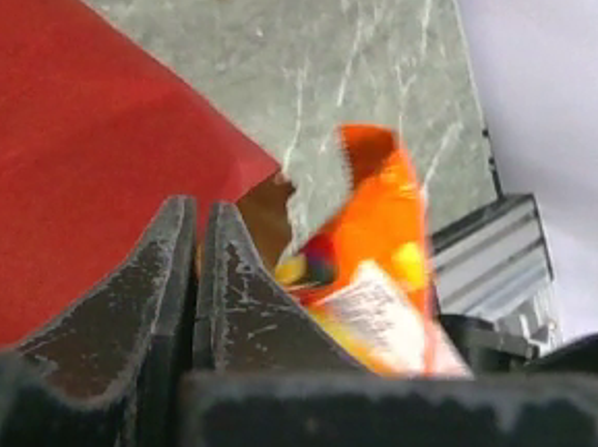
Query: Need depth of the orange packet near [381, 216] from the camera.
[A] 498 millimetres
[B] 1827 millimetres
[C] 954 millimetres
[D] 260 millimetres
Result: D
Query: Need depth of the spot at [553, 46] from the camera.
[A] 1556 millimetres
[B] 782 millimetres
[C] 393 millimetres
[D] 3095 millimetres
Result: B
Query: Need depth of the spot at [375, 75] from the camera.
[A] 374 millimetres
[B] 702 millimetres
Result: B
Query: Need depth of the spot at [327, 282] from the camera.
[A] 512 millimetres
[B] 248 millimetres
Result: B
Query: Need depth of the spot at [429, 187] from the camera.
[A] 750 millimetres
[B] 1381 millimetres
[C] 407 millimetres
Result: A
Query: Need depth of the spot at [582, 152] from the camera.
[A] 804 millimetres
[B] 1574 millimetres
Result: A
